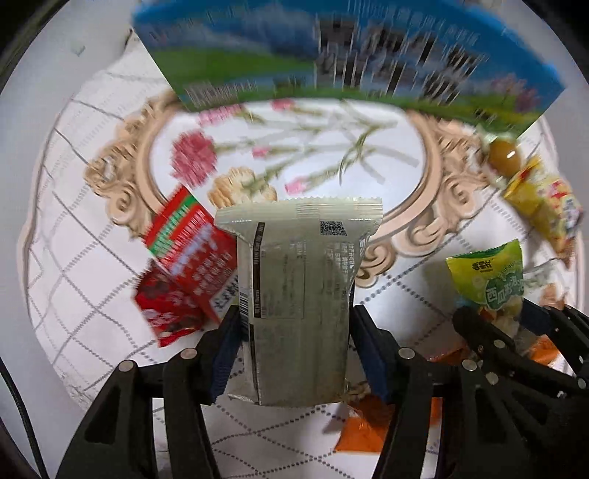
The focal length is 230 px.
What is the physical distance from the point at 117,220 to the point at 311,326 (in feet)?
0.561

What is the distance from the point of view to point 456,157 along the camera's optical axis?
0.131 metres

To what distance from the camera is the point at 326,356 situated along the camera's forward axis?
9.7cm

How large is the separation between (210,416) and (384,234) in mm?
185

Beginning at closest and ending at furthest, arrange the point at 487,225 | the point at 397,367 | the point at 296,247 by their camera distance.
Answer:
1. the point at 397,367
2. the point at 296,247
3. the point at 487,225

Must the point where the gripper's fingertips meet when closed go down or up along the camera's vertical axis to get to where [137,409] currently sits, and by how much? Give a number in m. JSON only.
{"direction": "down", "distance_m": 0.018}

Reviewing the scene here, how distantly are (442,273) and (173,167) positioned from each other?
0.674 feet

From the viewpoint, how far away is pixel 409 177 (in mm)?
129

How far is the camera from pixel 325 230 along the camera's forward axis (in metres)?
0.101

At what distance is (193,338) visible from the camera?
137 mm

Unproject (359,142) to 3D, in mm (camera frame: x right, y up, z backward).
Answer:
(43, 69, -134)

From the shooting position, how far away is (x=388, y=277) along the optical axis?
0.132 m

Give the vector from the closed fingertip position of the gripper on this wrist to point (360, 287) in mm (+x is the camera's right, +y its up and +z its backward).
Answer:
(42, 10, -5)

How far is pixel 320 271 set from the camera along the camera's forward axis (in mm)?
99

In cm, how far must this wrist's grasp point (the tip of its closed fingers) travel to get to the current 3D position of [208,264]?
6.2

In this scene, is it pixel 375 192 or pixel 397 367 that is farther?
pixel 375 192

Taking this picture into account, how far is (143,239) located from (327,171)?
139mm

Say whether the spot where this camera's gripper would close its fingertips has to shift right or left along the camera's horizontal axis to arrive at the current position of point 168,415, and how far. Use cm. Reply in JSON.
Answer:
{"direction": "left", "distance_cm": 3.6}

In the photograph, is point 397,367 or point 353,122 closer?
point 397,367

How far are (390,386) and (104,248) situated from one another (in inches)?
8.70

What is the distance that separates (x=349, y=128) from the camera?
135mm

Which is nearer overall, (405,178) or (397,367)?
(397,367)

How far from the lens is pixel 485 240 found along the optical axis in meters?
0.126

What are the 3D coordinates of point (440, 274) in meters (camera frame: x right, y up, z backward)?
(0.099, -0.018, -0.129)

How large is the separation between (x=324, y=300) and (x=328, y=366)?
0.108 feet

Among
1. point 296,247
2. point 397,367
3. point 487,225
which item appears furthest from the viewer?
point 487,225

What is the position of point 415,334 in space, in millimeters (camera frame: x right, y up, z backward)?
(81, -58, -129)
